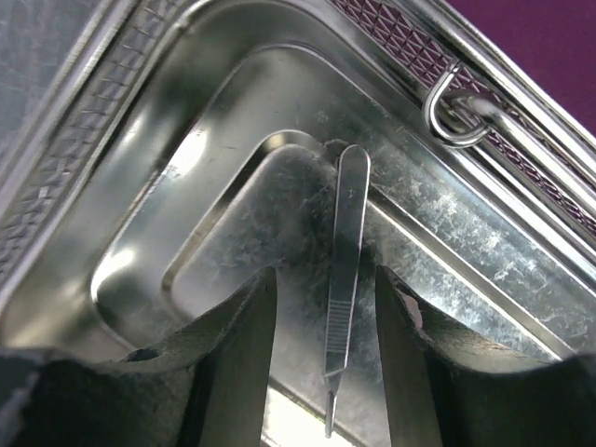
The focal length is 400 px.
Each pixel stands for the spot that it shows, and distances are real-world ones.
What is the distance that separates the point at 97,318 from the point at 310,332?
0.093 metres

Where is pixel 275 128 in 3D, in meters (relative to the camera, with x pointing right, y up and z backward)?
(-0.008, 0.036, -0.154)

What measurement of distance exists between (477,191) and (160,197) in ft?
0.410

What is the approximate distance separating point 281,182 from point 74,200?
0.069 m

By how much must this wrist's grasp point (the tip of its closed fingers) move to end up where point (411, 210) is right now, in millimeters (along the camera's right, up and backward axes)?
(35, 24, -6)

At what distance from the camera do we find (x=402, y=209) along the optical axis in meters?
0.155

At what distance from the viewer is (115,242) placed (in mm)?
171

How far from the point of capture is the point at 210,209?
16.4 cm

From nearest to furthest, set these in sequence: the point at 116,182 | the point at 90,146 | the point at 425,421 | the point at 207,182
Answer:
the point at 425,421
the point at 90,146
the point at 116,182
the point at 207,182

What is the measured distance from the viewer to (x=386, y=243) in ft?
0.519

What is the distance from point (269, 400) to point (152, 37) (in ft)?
0.492

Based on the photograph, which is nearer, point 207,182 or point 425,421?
point 425,421

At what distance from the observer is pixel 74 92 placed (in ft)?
0.317

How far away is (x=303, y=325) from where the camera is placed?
17.0 cm

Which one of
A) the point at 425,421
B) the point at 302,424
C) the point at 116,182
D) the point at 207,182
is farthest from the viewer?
the point at 302,424

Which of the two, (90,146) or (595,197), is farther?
(90,146)

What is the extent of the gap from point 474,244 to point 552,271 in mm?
34

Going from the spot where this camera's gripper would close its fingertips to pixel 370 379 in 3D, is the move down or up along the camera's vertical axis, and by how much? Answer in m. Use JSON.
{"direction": "down", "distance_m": 0.049}

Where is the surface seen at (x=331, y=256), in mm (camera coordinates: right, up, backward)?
(14, -13, -162)

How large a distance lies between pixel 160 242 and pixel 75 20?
90mm

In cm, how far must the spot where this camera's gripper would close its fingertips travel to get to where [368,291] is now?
2.5

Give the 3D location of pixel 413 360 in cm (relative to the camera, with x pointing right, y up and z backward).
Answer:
(2.3, -2.7, -7.9)

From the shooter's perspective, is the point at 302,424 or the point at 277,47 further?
the point at 302,424

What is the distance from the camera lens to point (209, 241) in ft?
0.548

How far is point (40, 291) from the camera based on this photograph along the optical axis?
0.145 meters

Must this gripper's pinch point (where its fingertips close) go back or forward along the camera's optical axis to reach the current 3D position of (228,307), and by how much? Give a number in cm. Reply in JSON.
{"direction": "back", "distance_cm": 4.5}

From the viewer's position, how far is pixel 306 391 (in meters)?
0.178
